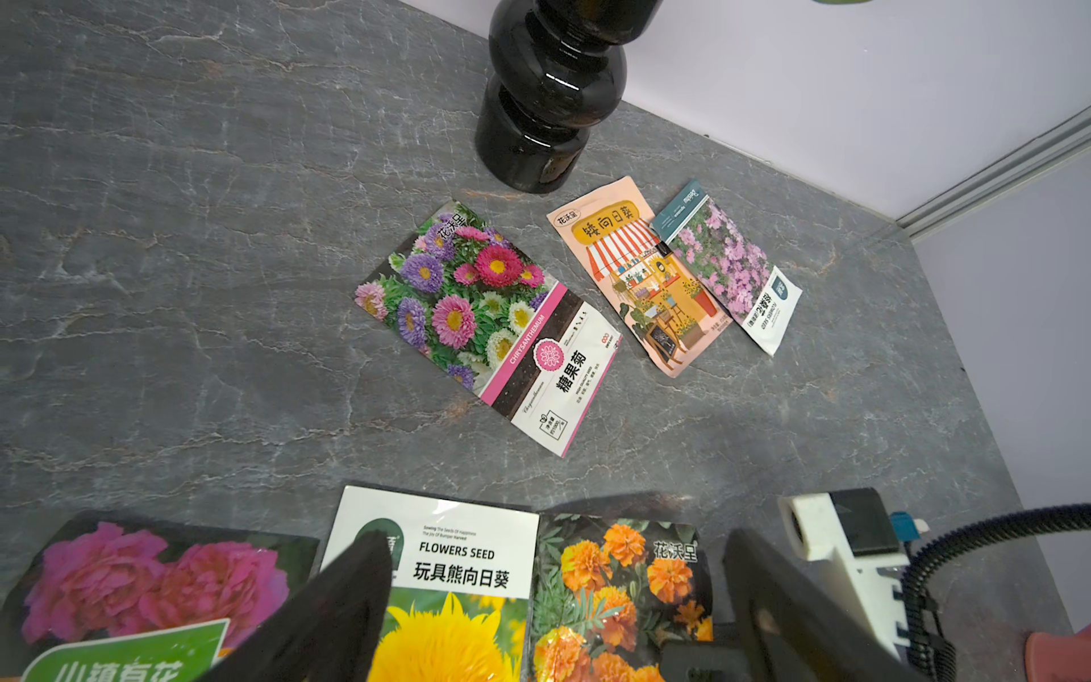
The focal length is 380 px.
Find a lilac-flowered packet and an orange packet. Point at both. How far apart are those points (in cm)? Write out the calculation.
Lilac-flowered packet: at (733, 268), depth ~ 40.1 cm
Orange packet: at (668, 311), depth ~ 34.6 cm
Difference across the image ~ 9.6 cm
Depth difference = 40.1 - 34.6 = 5.5 cm
Distance = sqrt(difference across the image**2 + depth difference**2) = sqrt(9.6**2 + 5.5**2) = 11.1 cm
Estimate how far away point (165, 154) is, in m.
0.238
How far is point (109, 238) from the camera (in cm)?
21.2
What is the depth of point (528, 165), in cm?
31.4
